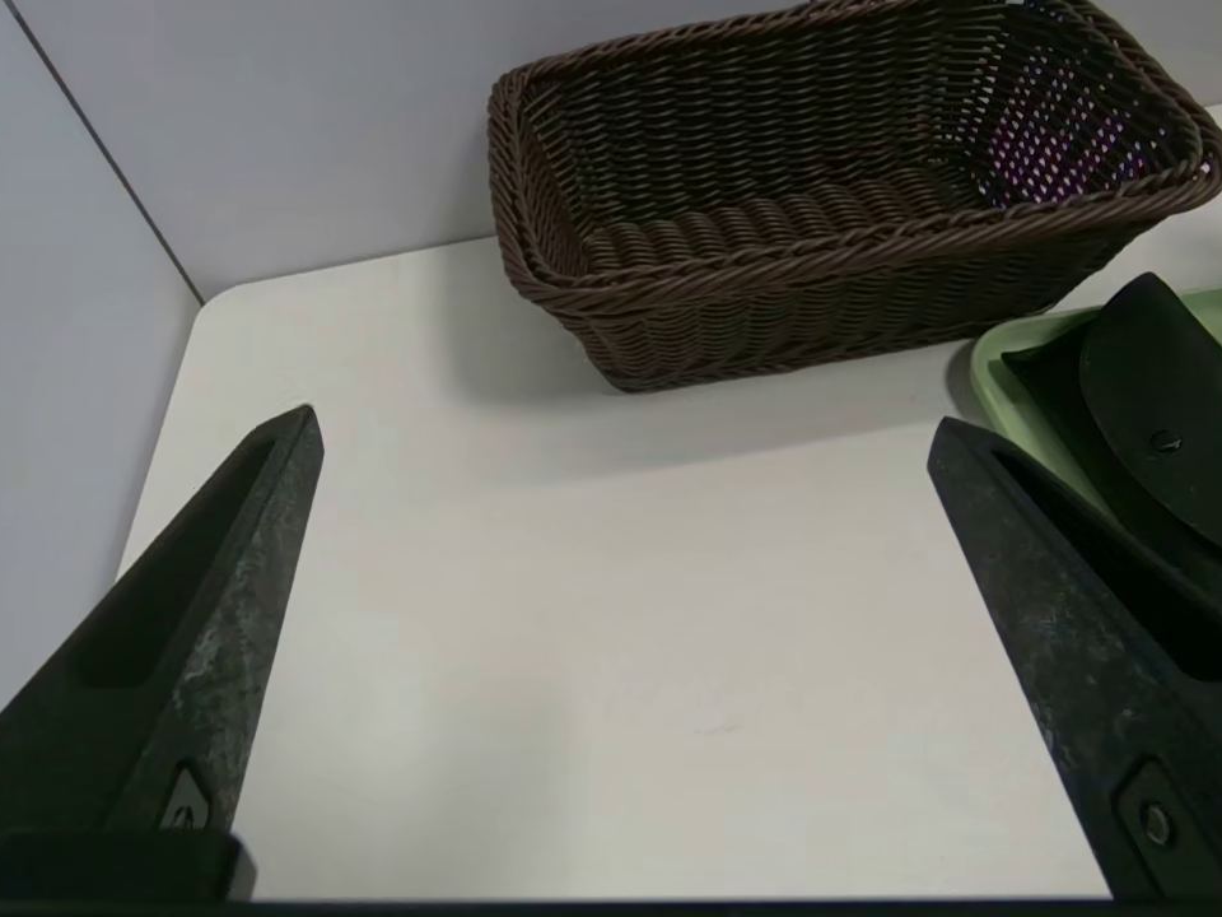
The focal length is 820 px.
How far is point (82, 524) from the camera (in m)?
0.40
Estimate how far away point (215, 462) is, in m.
0.45
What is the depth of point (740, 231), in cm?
47.8
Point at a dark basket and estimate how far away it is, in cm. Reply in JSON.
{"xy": [819, 182], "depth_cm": 48.9}
